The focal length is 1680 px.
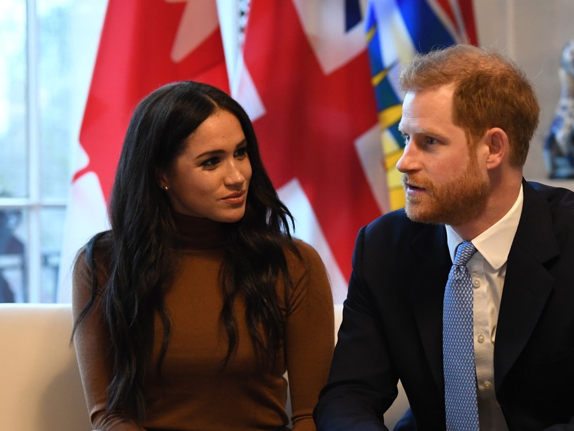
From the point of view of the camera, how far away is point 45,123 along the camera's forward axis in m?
5.62

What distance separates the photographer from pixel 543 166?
643cm

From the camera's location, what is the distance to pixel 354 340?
329 cm

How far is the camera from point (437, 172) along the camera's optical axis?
298 centimetres

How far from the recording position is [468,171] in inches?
117

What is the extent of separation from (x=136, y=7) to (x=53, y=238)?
3.37 ft

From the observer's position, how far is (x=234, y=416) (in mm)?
3488

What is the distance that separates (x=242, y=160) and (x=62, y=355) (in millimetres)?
684

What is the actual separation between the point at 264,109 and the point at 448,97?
2154 mm

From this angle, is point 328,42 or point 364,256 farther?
point 328,42

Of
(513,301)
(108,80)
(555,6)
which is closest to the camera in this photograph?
(513,301)

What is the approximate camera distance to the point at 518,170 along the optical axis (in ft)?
10.3

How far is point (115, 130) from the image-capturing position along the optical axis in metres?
4.90

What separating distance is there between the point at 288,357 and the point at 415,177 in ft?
2.30

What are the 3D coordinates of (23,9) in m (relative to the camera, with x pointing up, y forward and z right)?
(0.68, 5.60, -0.88)

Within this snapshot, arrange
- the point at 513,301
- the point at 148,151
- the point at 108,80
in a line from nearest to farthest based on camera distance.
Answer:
1. the point at 513,301
2. the point at 148,151
3. the point at 108,80

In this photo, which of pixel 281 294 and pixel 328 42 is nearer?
pixel 281 294

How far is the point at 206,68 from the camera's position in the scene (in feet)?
16.6

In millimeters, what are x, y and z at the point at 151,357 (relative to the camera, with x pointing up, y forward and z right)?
(-288, 3432, -277)

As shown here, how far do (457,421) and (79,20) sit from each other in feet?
8.84

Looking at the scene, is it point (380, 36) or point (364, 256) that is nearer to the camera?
point (364, 256)

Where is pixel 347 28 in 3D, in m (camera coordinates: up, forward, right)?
(0.60, 5.42, 0.19)

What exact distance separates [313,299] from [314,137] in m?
1.67
